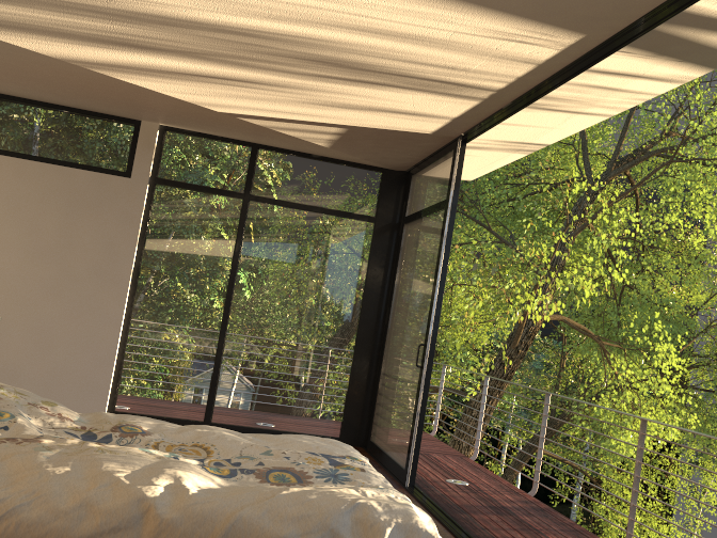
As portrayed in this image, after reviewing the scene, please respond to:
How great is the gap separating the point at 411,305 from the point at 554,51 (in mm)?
3368

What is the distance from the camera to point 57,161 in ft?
26.6

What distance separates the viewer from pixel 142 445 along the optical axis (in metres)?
3.20

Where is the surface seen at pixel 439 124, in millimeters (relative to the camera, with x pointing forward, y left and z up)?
(6232, -536, 961)

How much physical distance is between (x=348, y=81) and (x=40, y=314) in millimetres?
4072

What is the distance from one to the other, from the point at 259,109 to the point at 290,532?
3871 mm

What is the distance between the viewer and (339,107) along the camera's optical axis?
5.74 meters

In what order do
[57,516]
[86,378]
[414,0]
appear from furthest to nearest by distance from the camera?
[86,378]
[414,0]
[57,516]

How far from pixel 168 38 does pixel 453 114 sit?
7.03 ft

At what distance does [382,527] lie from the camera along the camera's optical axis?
2436 millimetres

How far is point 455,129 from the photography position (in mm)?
6416

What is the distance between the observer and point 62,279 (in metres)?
8.01

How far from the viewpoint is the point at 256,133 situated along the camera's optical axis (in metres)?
7.25

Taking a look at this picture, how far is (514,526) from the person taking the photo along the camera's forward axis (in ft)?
18.5

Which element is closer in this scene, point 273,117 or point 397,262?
point 273,117

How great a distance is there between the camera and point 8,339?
7934 millimetres

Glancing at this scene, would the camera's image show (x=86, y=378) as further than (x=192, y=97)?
Yes

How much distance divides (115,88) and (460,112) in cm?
204

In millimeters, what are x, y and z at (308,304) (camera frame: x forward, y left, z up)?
(8397, 426, -312)

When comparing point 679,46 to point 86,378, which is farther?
point 86,378

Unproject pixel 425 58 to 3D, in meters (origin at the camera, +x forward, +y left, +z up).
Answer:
(4.51, -0.32, 1.01)

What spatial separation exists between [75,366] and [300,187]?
2.36 metres

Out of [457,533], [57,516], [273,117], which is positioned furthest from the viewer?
[273,117]
